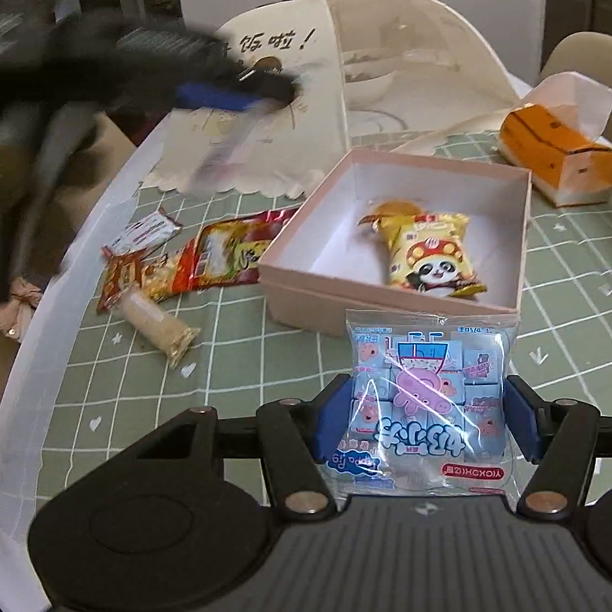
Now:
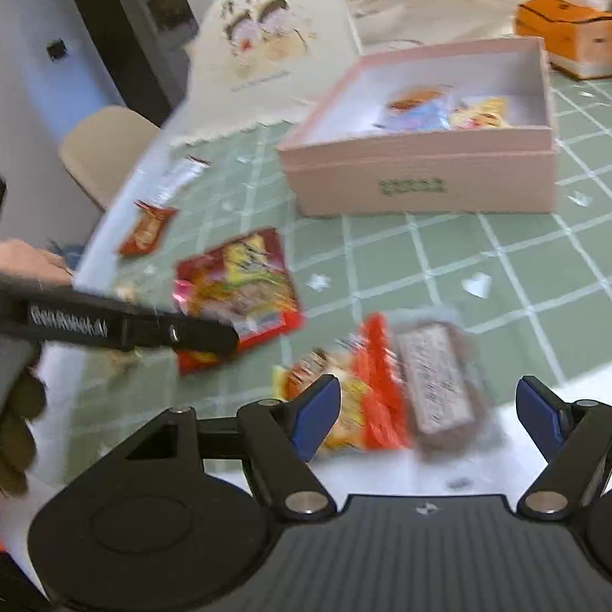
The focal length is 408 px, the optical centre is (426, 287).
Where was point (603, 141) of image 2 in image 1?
[567, 288]
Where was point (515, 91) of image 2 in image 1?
[488, 212]
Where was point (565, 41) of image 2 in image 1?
[550, 167]
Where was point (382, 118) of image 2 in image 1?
[357, 217]
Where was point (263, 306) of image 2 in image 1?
hidden
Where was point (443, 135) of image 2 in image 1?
[424, 297]
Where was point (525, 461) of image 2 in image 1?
hidden
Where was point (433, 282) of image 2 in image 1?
hidden
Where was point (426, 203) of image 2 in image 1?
hidden
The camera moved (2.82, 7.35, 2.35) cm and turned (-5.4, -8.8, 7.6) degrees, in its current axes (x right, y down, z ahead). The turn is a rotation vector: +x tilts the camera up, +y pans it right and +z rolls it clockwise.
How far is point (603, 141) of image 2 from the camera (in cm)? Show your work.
In image 1: (567, 288)
Lens distortion: too large to triangulate
Depth by eye ≈ 31.0 cm
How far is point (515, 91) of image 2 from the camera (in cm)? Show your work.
In image 1: (488, 212)
Lens distortion: too large to triangulate
Depth by eye ≈ 38.1 cm
